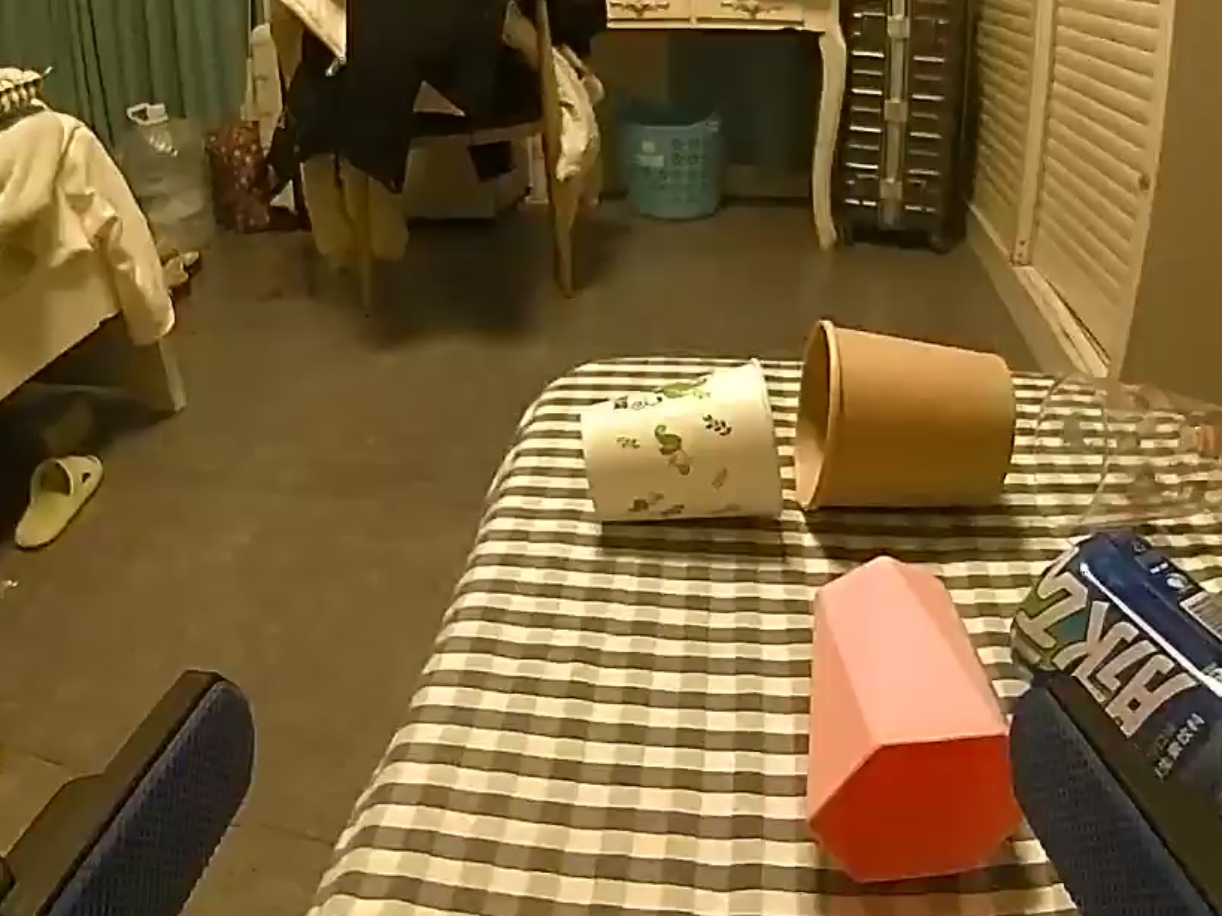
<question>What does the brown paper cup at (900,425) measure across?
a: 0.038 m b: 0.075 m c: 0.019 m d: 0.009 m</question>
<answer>b: 0.075 m</answer>
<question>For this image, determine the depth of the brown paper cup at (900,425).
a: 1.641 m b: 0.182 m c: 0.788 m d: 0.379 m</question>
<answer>d: 0.379 m</answer>
